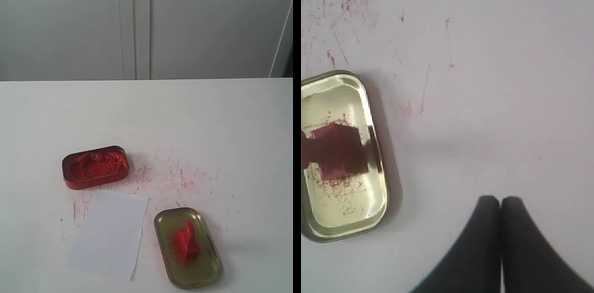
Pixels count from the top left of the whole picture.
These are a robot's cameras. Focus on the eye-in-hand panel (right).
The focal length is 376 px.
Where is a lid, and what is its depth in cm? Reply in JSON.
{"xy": [335, 214], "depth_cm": 30.6}
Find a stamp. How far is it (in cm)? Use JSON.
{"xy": [328, 148], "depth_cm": 28.7}
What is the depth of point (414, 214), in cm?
29.4
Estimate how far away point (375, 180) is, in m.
0.302
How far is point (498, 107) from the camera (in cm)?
28.9
